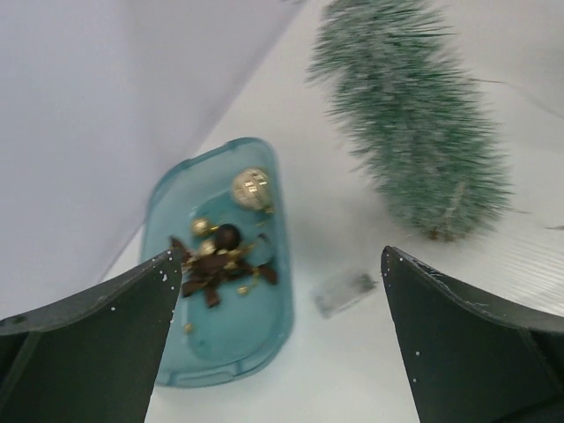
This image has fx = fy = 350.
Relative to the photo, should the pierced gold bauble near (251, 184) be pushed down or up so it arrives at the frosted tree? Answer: Up.
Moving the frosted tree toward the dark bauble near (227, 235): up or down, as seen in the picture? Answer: Down.
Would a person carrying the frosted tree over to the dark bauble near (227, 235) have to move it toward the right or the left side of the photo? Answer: Left.
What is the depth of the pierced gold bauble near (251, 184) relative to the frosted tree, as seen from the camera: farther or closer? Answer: Farther.
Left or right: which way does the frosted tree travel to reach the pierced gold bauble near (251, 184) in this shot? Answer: Left.
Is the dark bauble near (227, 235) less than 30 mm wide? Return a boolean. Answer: False
